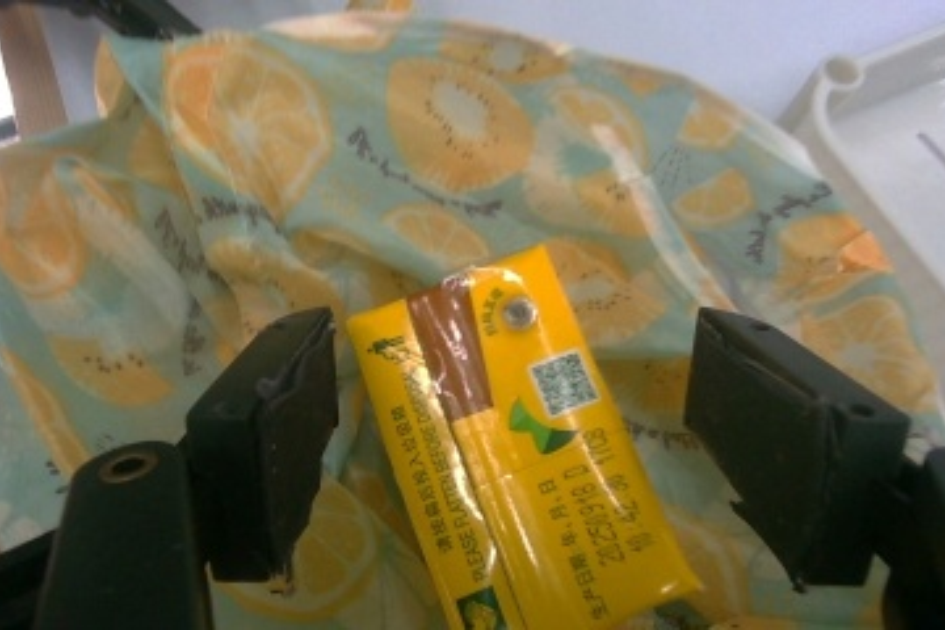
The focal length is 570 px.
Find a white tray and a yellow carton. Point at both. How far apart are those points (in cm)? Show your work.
White tray: pixel (904, 116), depth ~ 23.9 cm
Yellow carton: pixel (552, 552), depth ~ 8.9 cm
Offset in the image plane ~ 21.0 cm
Depth offset = 23.9 - 8.9 = 15.0 cm
Distance = sqrt(offset in the image plane**2 + depth offset**2) = sqrt(21.0**2 + 15.0**2) = 25.8 cm
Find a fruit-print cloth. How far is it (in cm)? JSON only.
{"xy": [324, 158], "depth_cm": 15.5}
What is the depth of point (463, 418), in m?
0.096
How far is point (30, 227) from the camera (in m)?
0.140
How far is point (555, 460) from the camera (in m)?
0.093
